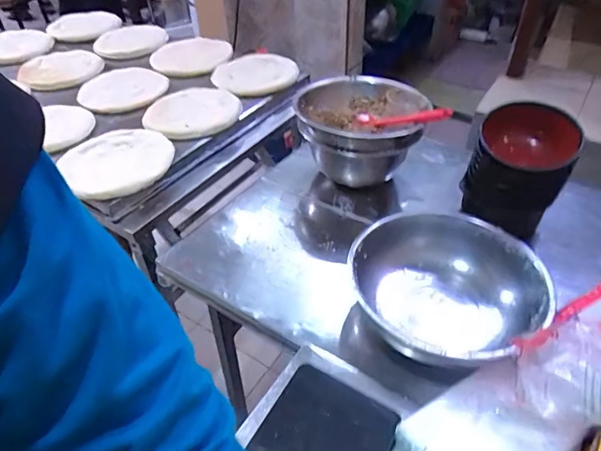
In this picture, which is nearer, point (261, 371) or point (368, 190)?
point (261, 371)

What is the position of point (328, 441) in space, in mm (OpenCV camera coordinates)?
(30, 226, 477)

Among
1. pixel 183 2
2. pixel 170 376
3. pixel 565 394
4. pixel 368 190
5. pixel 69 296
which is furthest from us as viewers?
pixel 183 2

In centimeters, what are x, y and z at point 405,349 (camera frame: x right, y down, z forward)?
(13.4, 15.9, 58.5)

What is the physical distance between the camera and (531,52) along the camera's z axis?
2.409m

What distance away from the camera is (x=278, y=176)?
2.980 feet

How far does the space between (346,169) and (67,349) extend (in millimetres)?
683

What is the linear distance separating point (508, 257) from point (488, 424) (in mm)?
250

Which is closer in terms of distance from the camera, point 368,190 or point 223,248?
point 223,248

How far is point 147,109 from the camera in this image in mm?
974

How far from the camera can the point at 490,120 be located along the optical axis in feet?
2.448

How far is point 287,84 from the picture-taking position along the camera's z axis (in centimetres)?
100.5

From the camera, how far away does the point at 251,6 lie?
1788 millimetres

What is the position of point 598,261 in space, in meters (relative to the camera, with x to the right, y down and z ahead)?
(0.496, 0.061, 0.757)

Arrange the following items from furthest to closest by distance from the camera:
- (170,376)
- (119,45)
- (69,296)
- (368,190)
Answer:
1. (119,45)
2. (368,190)
3. (170,376)
4. (69,296)

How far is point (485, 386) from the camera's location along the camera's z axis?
0.535 meters

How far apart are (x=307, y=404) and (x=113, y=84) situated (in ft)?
2.793

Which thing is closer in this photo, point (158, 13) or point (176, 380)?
point (176, 380)

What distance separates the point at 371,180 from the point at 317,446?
0.509 m

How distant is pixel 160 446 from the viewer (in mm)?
211

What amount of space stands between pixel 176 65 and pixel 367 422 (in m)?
0.953

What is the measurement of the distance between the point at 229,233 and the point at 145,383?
0.574 m

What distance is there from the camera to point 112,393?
0.200 meters
